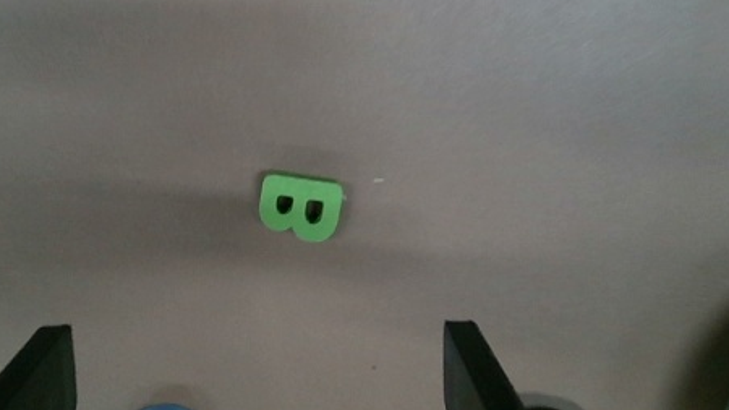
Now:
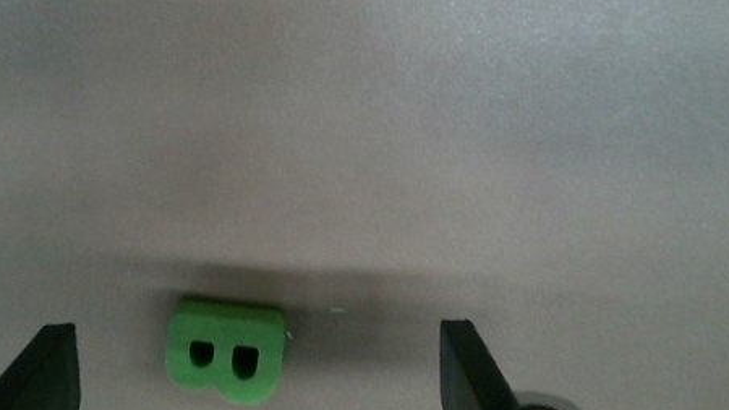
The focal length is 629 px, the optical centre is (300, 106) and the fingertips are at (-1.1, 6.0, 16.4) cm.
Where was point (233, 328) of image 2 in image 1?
[306, 187]
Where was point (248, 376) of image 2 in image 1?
[316, 221]
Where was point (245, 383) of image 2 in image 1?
[314, 226]
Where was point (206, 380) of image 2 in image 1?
[287, 223]
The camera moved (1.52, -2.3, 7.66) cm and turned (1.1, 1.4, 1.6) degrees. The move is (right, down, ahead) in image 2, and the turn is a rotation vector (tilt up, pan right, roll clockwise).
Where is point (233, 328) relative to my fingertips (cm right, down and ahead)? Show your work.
Same point in image 1: (306, 187)
Lens distortion: small
With the camera's turn undone = (306, 187) rotated by (-1.1, -1.4, -1.6) degrees = (293, 199)
Parallax in y = 199 - 328 = -129 px
Pixels from centre = 199 - 106 = 93 px
Depth = (focal length * move down - pixels from centre * move ahead) / parallax = (629 * (-2.3) - 93 * 7.66) / (-129) = (-1446.7 - 712.38) / (-129) = -2159.08 / (-129) = 16.7 cm
Right of the camera = (x - centre x) * depth / focal length = (233 - 300) * 16.7 / 629 = -1.8 cm
Down from the camera = (y - centre y) * depth / focal length = (328 - 106) * 16.7 / 629 = 5.9 cm
Offset = (right, down, depth) - fingertips = (-1.8, 5.9, 16.7) - (-1.1, 6.0, 16.4) = (-0.7, -0.1, 0.3) cm
Between the fingers? yes
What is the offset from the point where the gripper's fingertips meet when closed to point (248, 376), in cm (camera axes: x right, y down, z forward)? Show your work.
Same point in image 1: (316, 221)
Lens distortion: small
With the camera's turn undone = (316, 221) rotated by (-1.1, -1.4, -1.6) degrees = (304, 233)
Parallax in y = 233 - 376 = -143 px
Pixels from centre = 233 - 106 = 127 px
Depth = (focal length * move down - pixels from centre * move ahead) / parallax = (629 * (-2.3) - 127 * 7.66) / (-143) = (-1446.7 - 972.82) / (-143) = -2419.52 / (-143) = 16.9 cm
Right of the camera = (x - centre x) * depth / focal length = (248 - 300) * 16.9 / 629 = -1.4 cm
Down from the camera = (y - centre y) * depth / focal length = (376 - 106) * 16.9 / 629 = 7.3 cm
Offset = (right, down, depth) - fingertips = (-1.4, 7.3, 16.9) - (-1.1, 6.0, 16.4) = (-0.3, 1.3, 0.5) cm
Between the fingers? maybe
